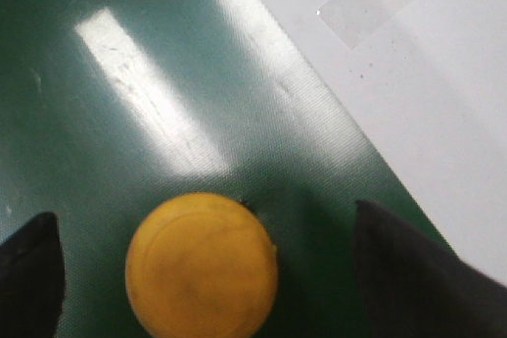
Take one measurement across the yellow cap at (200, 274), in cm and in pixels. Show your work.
Actual size ≈ 4.4 cm
Opposite edges: (124, 274), (277, 274)
Size in pixels = 277 − 124 = 153 px
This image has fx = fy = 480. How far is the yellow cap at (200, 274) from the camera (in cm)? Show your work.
Depth = focal length × actual size ÷ size in pixels = 480 × 4.4 ÷ 153 = 13.8 cm
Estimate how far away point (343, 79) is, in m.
0.273
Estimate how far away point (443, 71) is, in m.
0.273
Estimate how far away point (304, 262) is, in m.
0.187
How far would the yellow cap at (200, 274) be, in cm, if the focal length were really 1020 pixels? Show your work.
Depth = focal length × actual size ÷ size in pixels = 1020 × 4.4 ÷ 153 = 29.3 cm
